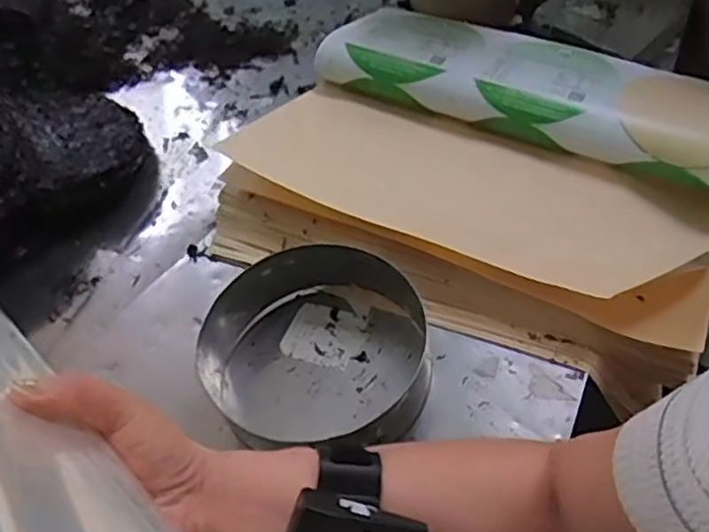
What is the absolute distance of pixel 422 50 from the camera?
30.77 inches

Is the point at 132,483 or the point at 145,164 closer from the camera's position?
the point at 132,483

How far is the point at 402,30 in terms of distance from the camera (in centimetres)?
82.4

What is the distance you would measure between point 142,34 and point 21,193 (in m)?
0.349

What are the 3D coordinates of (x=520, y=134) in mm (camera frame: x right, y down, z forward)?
(173, -138, 708)

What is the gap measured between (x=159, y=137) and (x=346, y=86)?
0.218m

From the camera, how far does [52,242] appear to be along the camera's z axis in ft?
2.381

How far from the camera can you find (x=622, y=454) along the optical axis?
322 millimetres

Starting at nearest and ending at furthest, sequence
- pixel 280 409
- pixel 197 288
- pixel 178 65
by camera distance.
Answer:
pixel 280 409, pixel 197 288, pixel 178 65

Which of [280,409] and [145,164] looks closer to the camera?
[280,409]

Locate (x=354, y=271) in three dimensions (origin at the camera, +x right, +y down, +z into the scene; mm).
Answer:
(1, 5, 628)

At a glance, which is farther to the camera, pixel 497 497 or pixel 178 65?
pixel 178 65

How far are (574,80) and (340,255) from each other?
1.064ft

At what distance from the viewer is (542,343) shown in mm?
583

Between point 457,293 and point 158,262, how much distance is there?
298mm

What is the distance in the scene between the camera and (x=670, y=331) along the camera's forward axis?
1.792 feet

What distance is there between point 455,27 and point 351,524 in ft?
2.126

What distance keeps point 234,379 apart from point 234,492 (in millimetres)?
231

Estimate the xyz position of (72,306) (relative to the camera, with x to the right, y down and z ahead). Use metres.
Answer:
(-0.257, 0.038, 0.694)

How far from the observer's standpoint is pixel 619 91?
0.724 meters

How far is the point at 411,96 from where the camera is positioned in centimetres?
75.8

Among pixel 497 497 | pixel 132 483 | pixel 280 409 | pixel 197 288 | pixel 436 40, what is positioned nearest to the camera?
pixel 132 483

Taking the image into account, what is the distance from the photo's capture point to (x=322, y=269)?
25.02 inches
